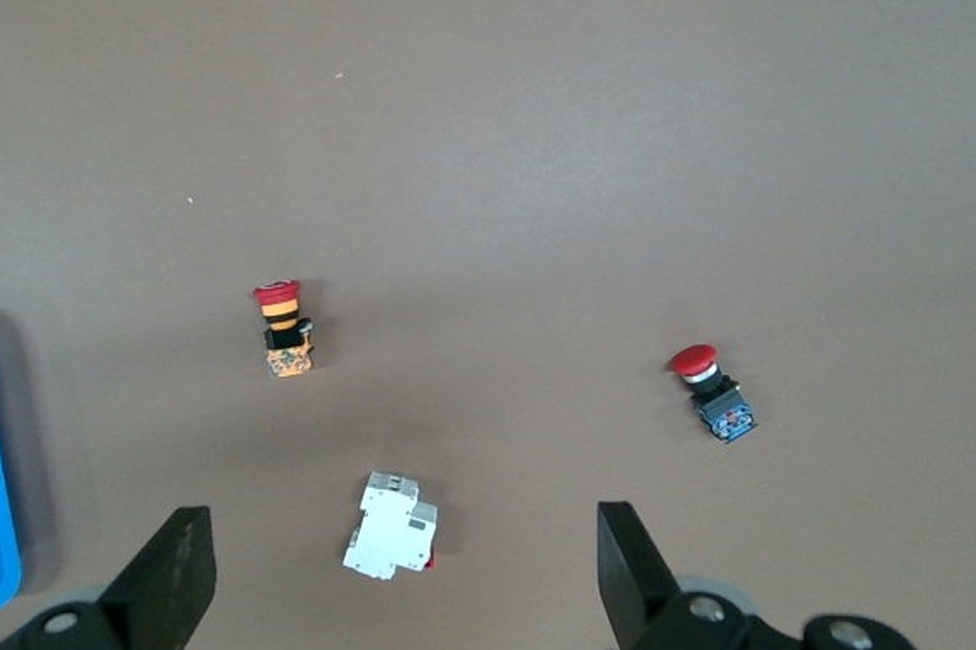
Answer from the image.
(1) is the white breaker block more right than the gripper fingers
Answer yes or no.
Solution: No
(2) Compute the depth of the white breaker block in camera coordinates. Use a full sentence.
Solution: Seen from the camera, the white breaker block lies at a depth of 548 millimeters.
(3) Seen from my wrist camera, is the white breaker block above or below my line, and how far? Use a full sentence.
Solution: In the gripper frame, the vertical correction needed to align with the white breaker block is 192 millimeters down.
